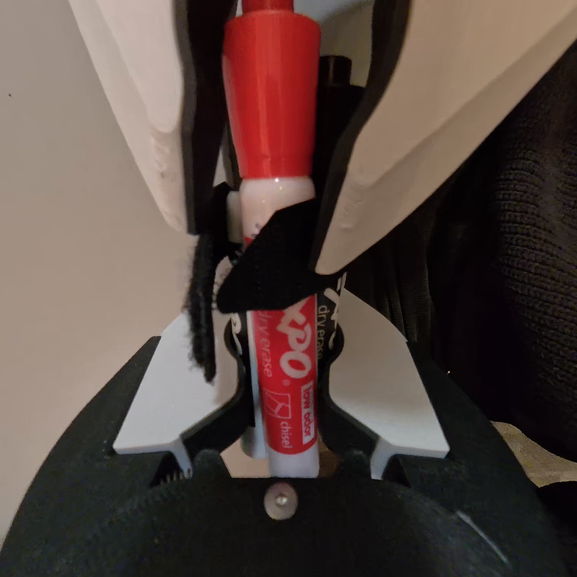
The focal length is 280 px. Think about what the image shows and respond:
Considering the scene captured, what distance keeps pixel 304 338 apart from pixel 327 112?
0.052 metres

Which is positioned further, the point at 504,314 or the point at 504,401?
the point at 504,401

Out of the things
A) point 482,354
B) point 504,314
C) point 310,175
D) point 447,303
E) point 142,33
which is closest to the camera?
point 142,33

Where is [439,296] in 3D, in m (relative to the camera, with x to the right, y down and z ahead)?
(0.128, 0.008, 0.242)

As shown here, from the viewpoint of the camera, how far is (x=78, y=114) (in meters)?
0.137

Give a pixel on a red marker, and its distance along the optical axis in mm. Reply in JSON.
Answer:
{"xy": [274, 115], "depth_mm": 53}

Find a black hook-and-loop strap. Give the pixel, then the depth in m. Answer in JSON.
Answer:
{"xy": [270, 262], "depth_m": 0.062}

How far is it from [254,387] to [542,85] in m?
0.239

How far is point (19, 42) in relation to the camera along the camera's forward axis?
12.8cm

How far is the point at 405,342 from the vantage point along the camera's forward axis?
92 mm

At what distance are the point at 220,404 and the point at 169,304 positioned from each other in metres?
0.111

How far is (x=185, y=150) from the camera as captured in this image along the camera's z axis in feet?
0.150

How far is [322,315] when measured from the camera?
0.084 m

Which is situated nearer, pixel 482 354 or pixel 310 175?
pixel 310 175

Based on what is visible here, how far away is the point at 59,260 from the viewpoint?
15.0 centimetres

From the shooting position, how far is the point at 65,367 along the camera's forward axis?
164 mm

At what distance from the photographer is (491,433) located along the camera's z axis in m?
0.064

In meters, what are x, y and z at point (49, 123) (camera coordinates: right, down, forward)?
(-0.110, -0.075, 0.136)
